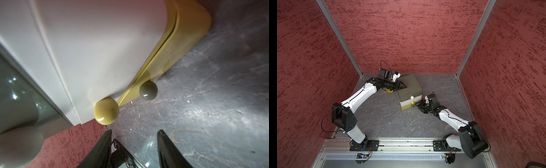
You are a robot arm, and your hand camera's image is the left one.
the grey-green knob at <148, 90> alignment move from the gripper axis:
Right 22mm, up 18mm
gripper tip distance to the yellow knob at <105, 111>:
37mm
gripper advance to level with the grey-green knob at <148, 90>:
54mm
